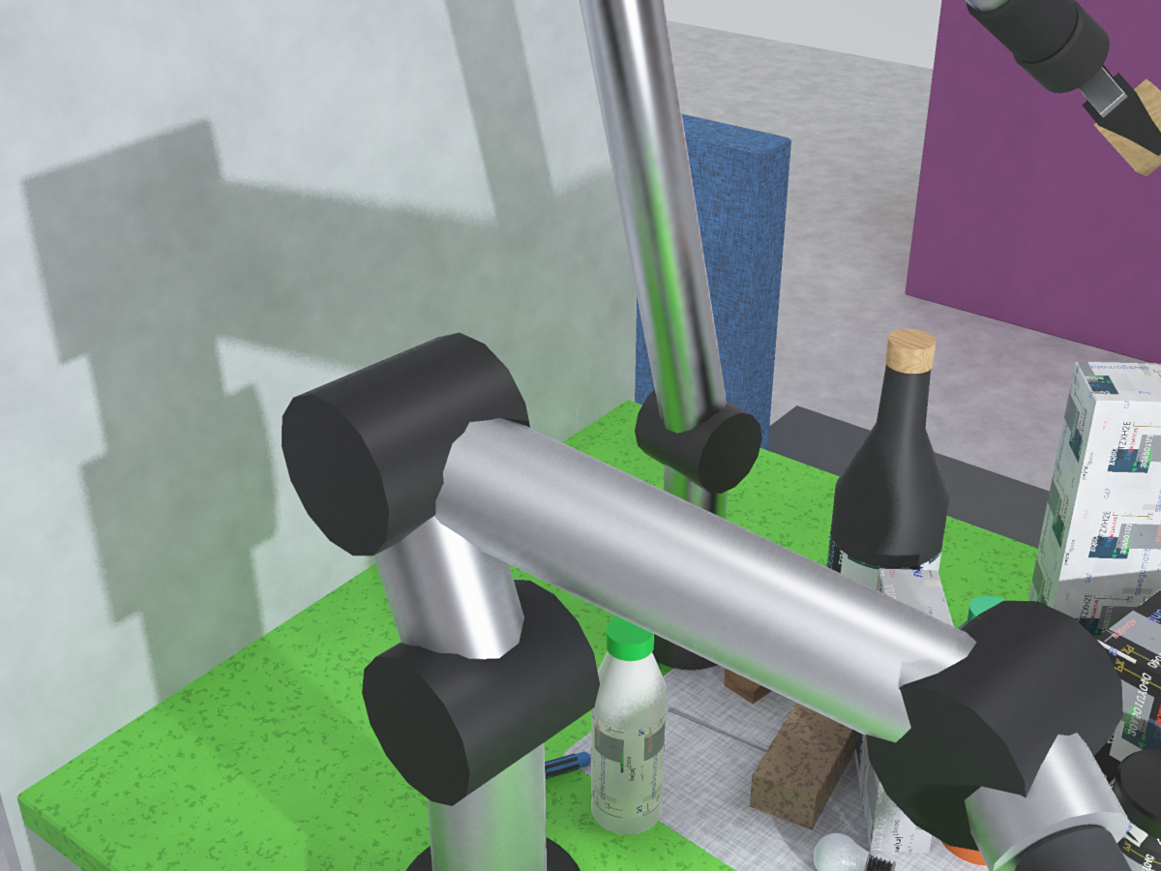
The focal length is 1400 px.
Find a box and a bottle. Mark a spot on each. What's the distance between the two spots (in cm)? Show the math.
Box: at (802, 766), depth ≈ 94.2 cm
Bottle: at (628, 733), depth ≈ 88.6 cm
Difference in the image plane ≈ 12.4 cm
Depth difference = 94.2 - 88.6 = 5.6 cm
Total distance = sqrt(difference in the image plane^2 + depth difference^2) = sqrt(12.4^2 + 5.6^2) = 13.6 cm
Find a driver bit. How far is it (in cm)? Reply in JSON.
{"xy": [718, 729], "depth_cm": 101.5}
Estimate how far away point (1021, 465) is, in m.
2.91
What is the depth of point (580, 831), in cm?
93.3
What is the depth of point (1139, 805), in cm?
78.6
